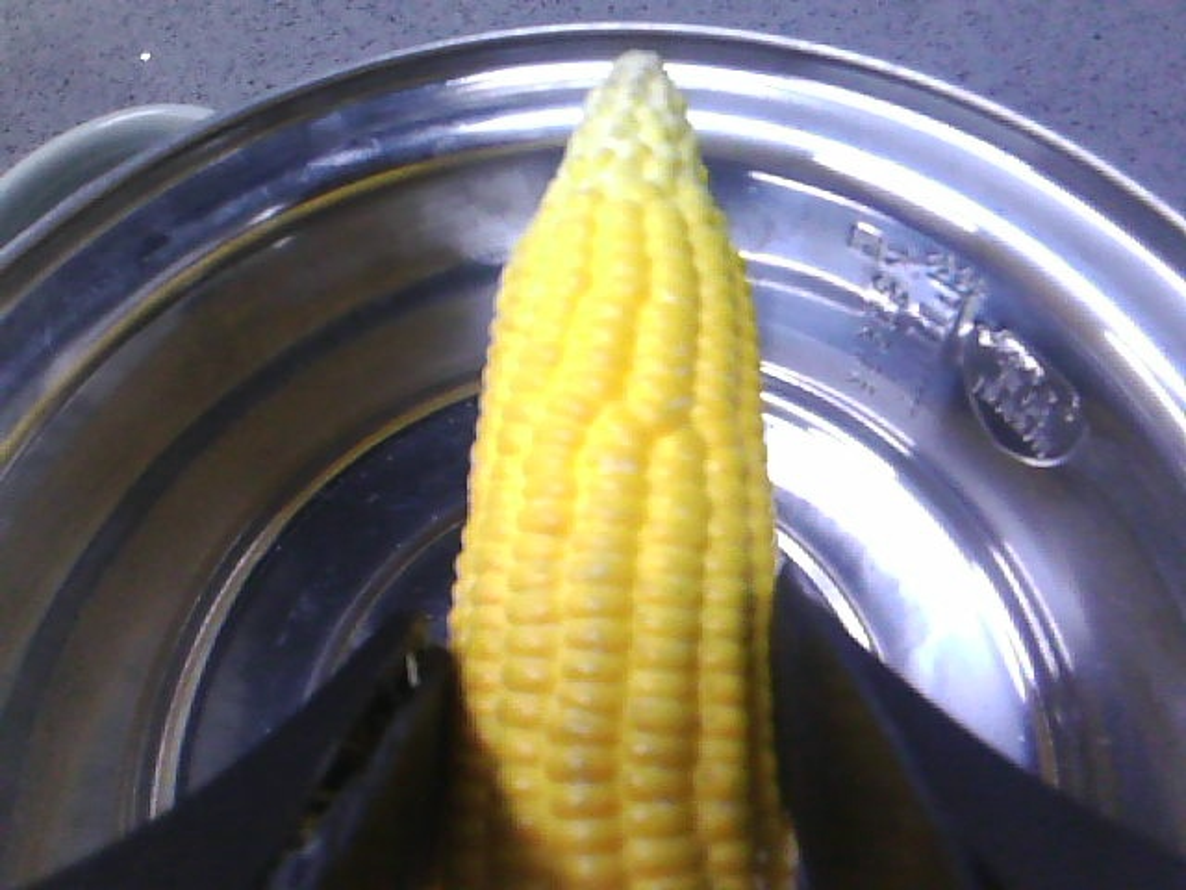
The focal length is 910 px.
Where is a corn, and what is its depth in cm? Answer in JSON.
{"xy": [616, 564], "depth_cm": 10.5}
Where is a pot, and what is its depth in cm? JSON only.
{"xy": [245, 325], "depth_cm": 18.1}
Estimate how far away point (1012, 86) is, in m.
0.34
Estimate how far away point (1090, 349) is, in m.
0.14
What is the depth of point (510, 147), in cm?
18.3
